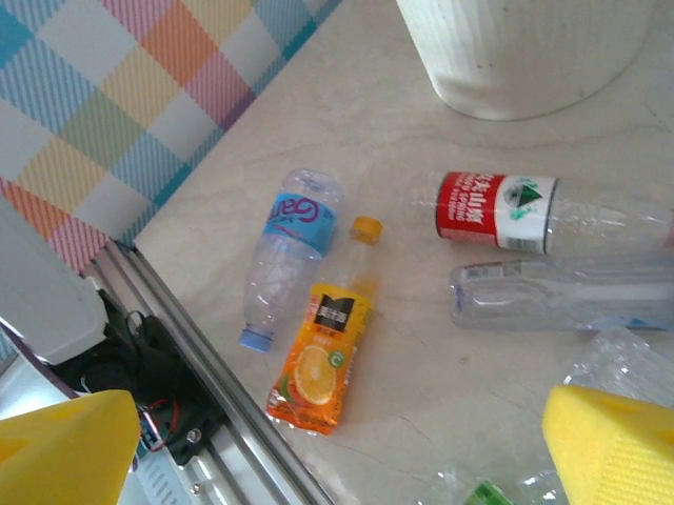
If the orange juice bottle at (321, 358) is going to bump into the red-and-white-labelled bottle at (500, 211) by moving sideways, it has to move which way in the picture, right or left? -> right
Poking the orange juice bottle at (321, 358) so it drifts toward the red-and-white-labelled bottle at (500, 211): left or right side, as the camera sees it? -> left
